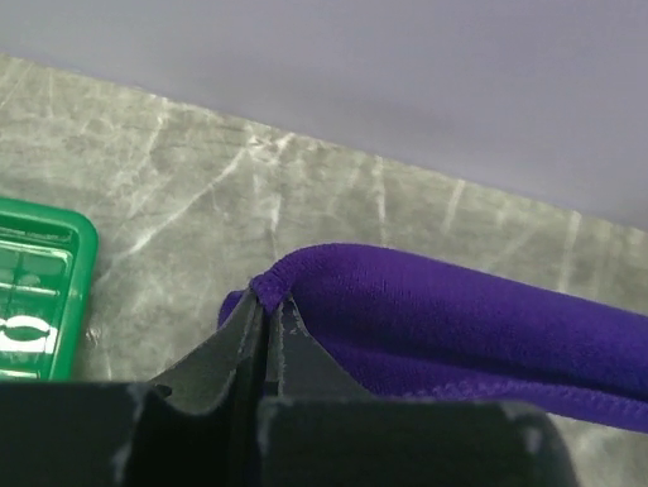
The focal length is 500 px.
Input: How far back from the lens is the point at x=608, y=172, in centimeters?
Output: The distance between the lens and the point at x=608, y=172 is 45 cm.
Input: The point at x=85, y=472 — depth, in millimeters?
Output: Seen from the camera, the point at x=85, y=472 lies at a depth of 29 mm.
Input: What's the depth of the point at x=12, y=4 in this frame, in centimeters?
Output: Measured from the camera, the point at x=12, y=4 is 29 cm away.
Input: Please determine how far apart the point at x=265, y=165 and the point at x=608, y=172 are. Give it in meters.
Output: A straight line from the point at x=265, y=165 to the point at x=608, y=172 would be 0.30 m long.
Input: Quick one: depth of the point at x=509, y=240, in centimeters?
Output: In camera coordinates, the point at x=509, y=240 has a depth of 50 cm.
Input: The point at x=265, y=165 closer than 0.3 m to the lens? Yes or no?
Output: no
